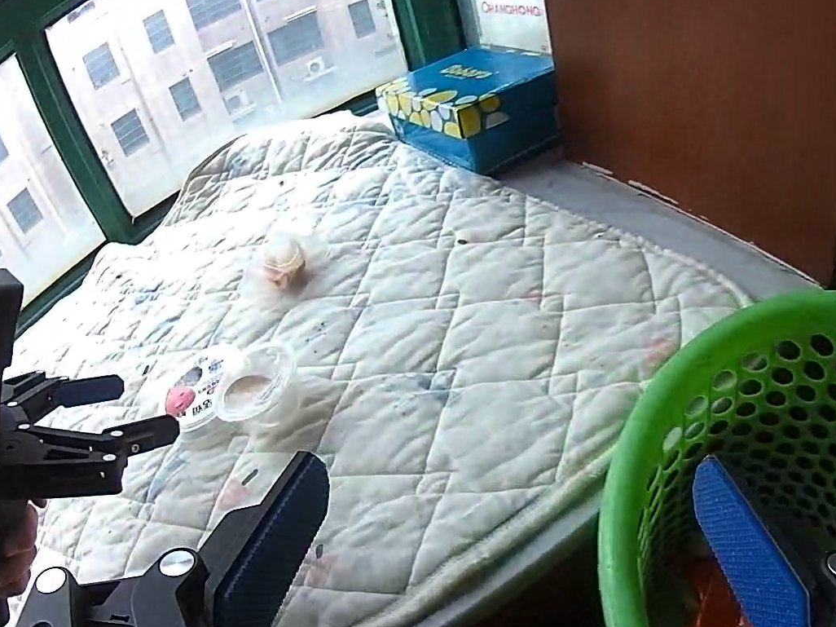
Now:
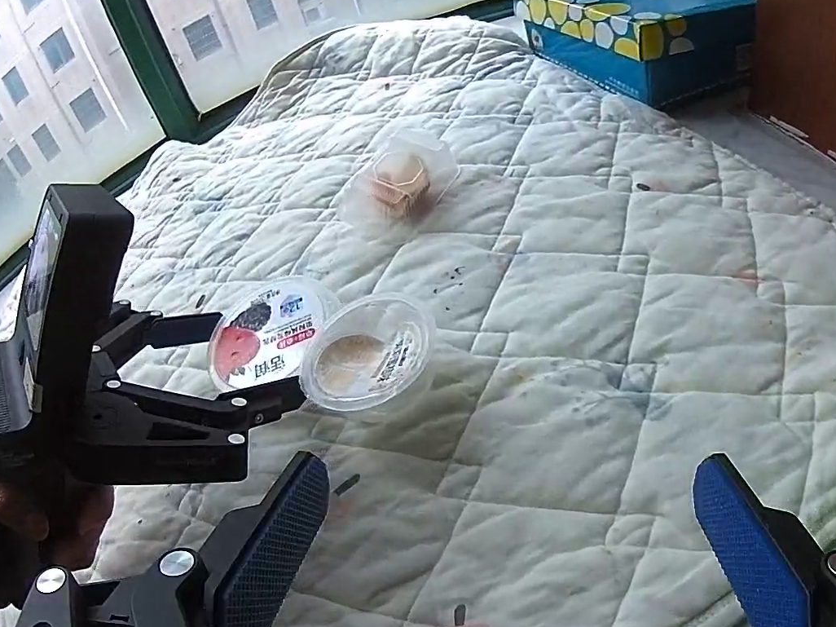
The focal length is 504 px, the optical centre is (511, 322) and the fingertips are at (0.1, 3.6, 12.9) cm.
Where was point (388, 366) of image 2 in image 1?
[267, 393]
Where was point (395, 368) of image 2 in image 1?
[271, 394]
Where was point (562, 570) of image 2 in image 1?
[383, 512]
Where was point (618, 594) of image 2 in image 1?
[423, 525]
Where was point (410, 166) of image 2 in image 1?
[290, 250]
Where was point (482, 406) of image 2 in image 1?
[336, 413]
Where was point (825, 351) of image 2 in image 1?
[590, 340]
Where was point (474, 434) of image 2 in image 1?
[330, 432]
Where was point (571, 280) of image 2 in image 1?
[401, 319]
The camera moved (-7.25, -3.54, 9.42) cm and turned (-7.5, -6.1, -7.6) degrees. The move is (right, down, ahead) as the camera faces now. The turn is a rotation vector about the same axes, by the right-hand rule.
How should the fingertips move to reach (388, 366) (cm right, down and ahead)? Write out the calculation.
Same point in image 1: (267, 393)
Lens distortion: large, but it mostly cancels out here
Without the rotation = (267, 393) rotated by (7.5, 6.1, 7.6) degrees = (329, 297)
Disparity in y = 297 - 366 = -69 px
Pixels from centre = 297 - 322 = -25 px
Depth = (focal length * move down - pixels from centre * move ahead) / disparity = (504 * (-3.54) - (-25) * 9.42) / (-69) = (-1784.16 - (-235.5)) / (-69) = -1548.66 / (-69) = 22.4 cm
Right of the camera: about -5.6 cm
Down from the camera: about 2.0 cm
Offset = (right, down, depth) - fingertips = (-5.6, 2.0, 22.4) - (0.1, 3.6, 12.9) = (-5.7, -1.6, 9.5) cm
If I closed now, would that point be between the fingertips? no
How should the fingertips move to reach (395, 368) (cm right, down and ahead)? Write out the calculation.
Same point in image 1: (271, 394)
Lens distortion: large, but it mostly cancels out here
Without the rotation = (271, 394) rotated by (7.5, 6.1, 7.6) degrees = (332, 299)
Disparity in y = 299 - 368 = -69 px
Pixels from centre = 299 - 322 = -23 px
Depth = (focal length * move down - pixels from centre * move ahead) / disparity = (504 * (-3.54) - (-23) * 9.42) / (-69) = (-1784.16 - (-216.66)) / (-69) = -1567.5 / (-69) = 22.7 cm
Right of the camera = (x - centre x) * depth / focal length = (395 - 511) * 22.7 / 504 = -5.2 cm
Down from the camera = (y - centre y) * depth / focal length = (368 - 322) * 22.7 / 504 = 2.1 cm
Offset = (right, down, depth) - fingertips = (-5.2, 2.1, 22.7) - (0.1, 3.6, 12.9) = (-5.3, -1.5, 9.8) cm
If I closed now, would that point be between the fingertips? no
